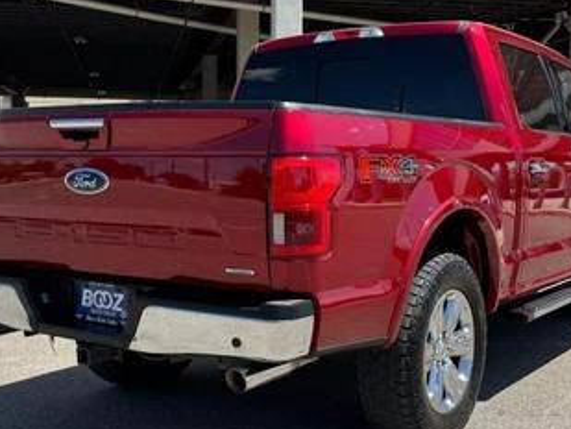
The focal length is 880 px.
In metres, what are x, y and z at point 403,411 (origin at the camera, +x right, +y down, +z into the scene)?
(0.54, 0.90, 3.96)

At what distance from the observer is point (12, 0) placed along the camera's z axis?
22092 millimetres

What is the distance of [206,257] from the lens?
3.56 metres

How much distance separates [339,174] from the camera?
3433 millimetres

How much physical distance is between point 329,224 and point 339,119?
424mm

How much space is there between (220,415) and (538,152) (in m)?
2.39

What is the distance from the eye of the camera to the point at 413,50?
5.13 m

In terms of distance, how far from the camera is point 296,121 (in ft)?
10.9

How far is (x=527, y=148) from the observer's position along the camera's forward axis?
5016 mm

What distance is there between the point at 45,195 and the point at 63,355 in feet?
8.21

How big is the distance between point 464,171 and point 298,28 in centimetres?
1143

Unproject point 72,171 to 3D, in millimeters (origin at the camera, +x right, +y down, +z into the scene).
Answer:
(-943, -191, 3916)

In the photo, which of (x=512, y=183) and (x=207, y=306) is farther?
(x=512, y=183)

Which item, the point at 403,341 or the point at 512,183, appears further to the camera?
the point at 512,183

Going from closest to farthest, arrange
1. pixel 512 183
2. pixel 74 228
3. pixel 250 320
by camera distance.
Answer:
pixel 250 320 < pixel 74 228 < pixel 512 183

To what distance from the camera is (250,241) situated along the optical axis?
342cm

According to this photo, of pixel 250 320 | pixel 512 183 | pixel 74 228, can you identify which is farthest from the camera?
pixel 512 183

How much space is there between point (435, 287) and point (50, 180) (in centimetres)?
182

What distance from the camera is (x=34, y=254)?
417 centimetres

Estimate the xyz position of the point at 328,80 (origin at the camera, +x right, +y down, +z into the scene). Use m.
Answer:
(0.26, -0.82, 5.41)

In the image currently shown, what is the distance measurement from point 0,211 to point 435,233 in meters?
2.12

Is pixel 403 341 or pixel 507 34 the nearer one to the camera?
pixel 403 341

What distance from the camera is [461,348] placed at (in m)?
4.35
